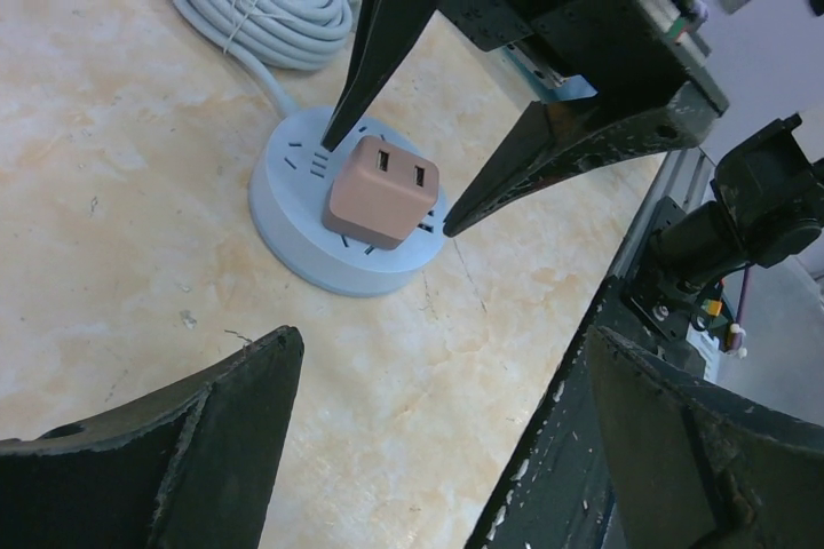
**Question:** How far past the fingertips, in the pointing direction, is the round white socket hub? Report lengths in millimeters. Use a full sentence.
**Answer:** The fingertips would come level with the round white socket hub after a forward move of 77 mm.

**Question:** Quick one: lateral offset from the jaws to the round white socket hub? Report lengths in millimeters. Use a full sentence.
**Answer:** I need to move sideways to line up with the round white socket hub, and the move is 43 mm to the left.

